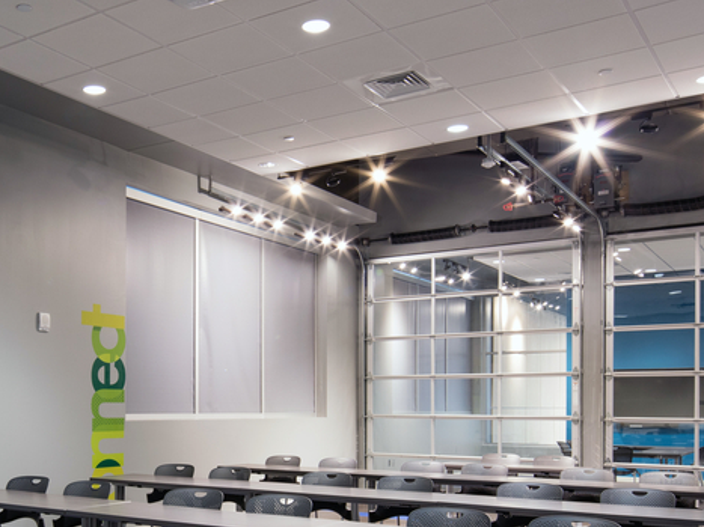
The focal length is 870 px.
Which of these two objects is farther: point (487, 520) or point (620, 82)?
point (620, 82)

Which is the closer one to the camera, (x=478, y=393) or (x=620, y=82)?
(x=620, y=82)

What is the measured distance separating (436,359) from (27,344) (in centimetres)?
734

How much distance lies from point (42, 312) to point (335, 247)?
19.4 ft

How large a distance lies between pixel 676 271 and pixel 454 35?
23.6ft

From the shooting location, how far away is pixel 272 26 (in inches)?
226

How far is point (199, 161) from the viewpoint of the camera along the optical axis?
9935mm

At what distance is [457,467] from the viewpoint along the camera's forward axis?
11.3 metres

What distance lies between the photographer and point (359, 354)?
13.9m

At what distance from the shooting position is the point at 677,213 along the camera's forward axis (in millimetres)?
12004

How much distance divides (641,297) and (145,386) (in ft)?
38.0

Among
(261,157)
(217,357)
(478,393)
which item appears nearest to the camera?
(261,157)

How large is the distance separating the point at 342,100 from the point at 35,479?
3970mm

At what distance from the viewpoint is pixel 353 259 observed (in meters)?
14.0

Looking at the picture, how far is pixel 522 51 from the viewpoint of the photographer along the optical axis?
21.0ft

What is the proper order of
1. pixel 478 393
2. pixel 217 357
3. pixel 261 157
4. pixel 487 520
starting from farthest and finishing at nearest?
pixel 478 393 → pixel 217 357 → pixel 261 157 → pixel 487 520

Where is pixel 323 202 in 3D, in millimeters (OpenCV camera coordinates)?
(-451, -790, 12259)

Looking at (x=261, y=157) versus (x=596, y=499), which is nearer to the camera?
(x=596, y=499)

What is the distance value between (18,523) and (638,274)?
28.0ft

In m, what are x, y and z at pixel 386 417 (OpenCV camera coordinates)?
(0.49, 2.41, 13.67)

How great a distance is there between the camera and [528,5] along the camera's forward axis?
568 centimetres

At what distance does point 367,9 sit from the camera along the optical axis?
5.59 meters

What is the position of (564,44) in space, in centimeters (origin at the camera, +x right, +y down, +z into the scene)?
(129, -136, 631)
